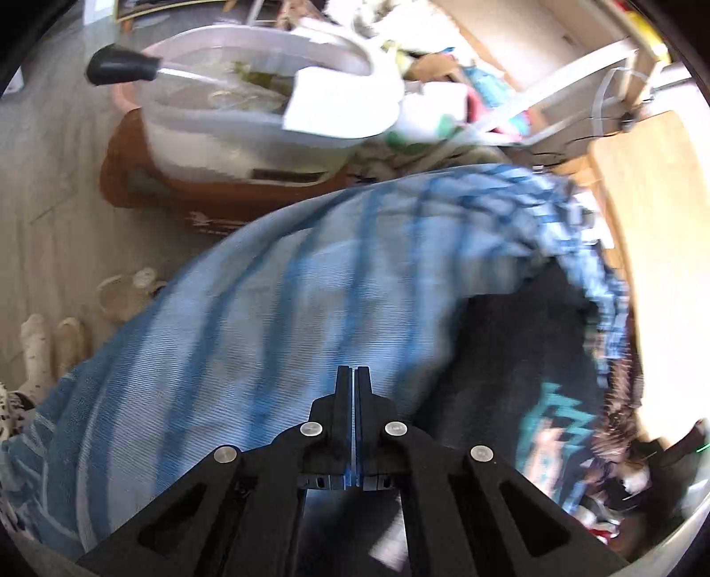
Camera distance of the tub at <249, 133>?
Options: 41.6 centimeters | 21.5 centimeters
21.5 centimeters
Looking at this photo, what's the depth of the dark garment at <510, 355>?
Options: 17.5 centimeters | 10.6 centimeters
17.5 centimeters
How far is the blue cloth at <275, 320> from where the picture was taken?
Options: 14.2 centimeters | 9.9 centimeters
14.2 centimeters
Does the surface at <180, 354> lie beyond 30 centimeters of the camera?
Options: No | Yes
No
